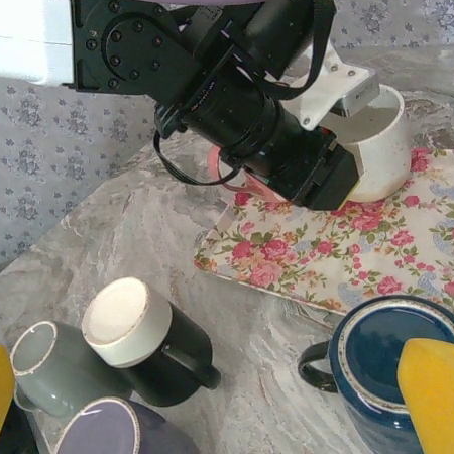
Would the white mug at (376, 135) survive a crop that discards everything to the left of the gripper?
Yes
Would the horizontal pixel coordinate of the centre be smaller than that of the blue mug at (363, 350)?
Yes
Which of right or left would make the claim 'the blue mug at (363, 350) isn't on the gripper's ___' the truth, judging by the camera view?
Left
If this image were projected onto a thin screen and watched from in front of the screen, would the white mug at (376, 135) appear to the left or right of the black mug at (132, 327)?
Right
